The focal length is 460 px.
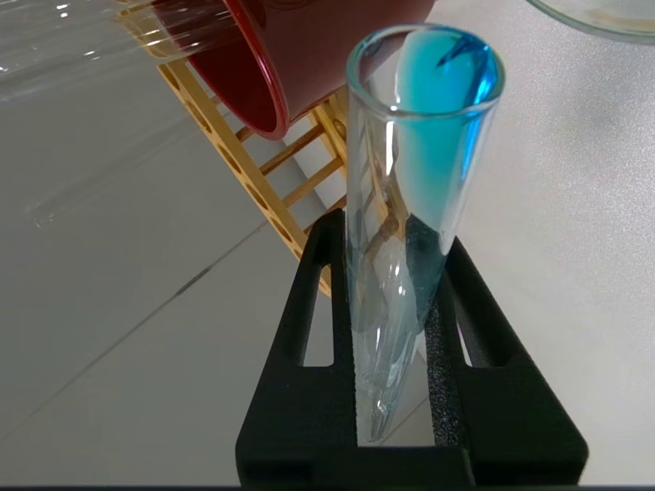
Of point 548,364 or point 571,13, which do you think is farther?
point 548,364

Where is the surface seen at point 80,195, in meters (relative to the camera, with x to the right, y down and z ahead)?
(-0.238, -0.048, 0.444)

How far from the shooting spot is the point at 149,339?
51.8cm

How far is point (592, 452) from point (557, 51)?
0.367m

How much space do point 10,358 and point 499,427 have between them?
0.525 metres

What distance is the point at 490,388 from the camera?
0.075 metres

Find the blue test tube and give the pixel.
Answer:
[417, 175]

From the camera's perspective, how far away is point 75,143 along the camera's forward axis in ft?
1.404

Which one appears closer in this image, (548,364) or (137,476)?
(548,364)

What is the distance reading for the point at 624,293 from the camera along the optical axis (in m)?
0.206

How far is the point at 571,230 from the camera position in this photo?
208 mm

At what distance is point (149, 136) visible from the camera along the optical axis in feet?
1.489

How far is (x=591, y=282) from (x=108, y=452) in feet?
1.764

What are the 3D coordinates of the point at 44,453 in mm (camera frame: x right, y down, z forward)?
(-304, 225, 498)

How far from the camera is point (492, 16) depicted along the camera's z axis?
165 millimetres

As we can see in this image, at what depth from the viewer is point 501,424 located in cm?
6.9

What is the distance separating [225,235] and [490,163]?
0.358 metres

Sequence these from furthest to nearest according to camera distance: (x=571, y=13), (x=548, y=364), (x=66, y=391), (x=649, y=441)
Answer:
(x=66, y=391)
(x=548, y=364)
(x=649, y=441)
(x=571, y=13)
